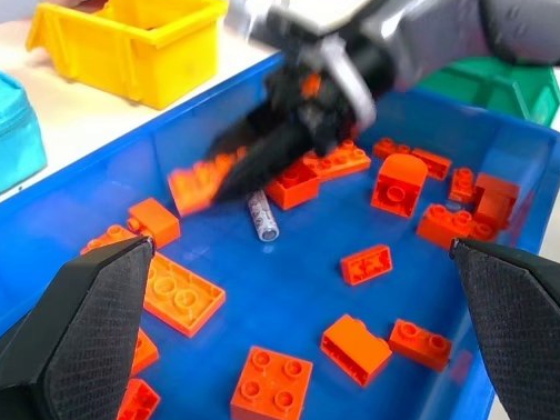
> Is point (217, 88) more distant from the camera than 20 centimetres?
yes
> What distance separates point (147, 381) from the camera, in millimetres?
205 millimetres
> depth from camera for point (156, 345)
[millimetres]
220 millimetres
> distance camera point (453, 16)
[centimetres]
23.0 centimetres
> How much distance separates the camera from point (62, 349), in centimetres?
5.9 centimetres
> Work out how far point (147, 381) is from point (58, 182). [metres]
0.114 metres
